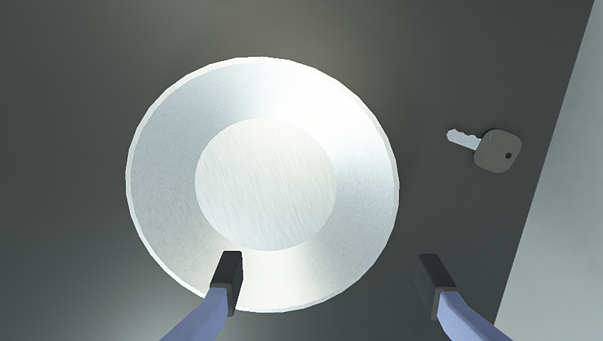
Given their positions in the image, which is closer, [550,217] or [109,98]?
[109,98]

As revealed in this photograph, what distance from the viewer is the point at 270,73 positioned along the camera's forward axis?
0.640ft

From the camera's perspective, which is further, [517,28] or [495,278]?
[495,278]

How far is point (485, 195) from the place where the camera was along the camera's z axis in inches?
9.26

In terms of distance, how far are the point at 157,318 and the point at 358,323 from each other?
0.15 m

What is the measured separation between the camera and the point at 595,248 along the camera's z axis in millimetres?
575

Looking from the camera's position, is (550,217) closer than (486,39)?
No

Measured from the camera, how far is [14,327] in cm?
27.7

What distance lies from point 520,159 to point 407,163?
7.1 cm

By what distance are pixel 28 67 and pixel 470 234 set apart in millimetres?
304

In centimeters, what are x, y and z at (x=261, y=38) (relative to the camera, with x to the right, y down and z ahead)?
(-2.4, -7.7, 20.8)

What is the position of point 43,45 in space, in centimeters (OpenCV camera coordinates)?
(-15.4, -7.5, 21.2)

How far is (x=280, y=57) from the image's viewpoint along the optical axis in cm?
21.1

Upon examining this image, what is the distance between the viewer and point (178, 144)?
8.57 inches

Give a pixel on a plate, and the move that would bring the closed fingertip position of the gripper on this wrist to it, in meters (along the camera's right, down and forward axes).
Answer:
(263,182), offset (-0.036, -0.033, 0.082)

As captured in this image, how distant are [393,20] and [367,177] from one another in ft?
0.30

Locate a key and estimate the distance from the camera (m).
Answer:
(489,148), 0.222 m

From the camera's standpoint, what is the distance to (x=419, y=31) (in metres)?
0.20

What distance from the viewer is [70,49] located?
212mm
